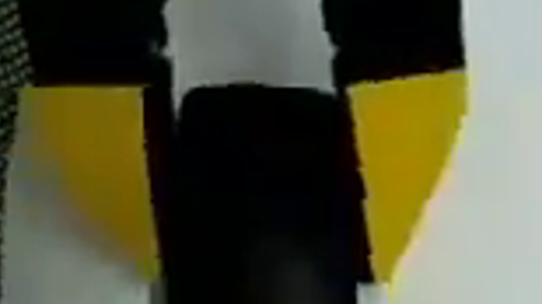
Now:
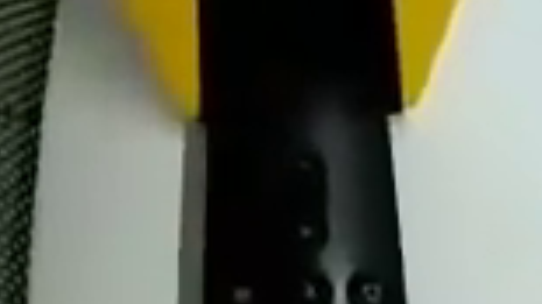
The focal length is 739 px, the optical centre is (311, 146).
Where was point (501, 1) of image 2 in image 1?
[495, 120]
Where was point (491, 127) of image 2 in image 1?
[469, 280]
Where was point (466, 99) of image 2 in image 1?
[445, 246]
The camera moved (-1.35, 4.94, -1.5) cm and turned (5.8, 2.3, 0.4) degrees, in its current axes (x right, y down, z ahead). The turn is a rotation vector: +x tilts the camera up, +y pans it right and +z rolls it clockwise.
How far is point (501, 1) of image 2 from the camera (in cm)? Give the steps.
Match in image 1: (495, 120)
Lens distortion: too large to triangulate
Estimated depth ≈ 18.9 cm
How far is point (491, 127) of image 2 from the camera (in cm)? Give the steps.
Match in image 1: (469, 280)
Lens distortion: small
With the camera's turn undone = (469, 280) rotated by (-5.8, -2.3, -0.4) degrees = (443, 357)
Disparity in y = 357 − 127 = 230 px
Pixels from centre = 357 − 146 = 211 px
Depth = (focal length × move down − pixels from centre × move ahead) / disparity = (739 × 4.94 − 211 × (-1.5)) / 230 = (3650.66 − (-316.5)) / 230 = 3967.16 / 230 = 17.2 cm
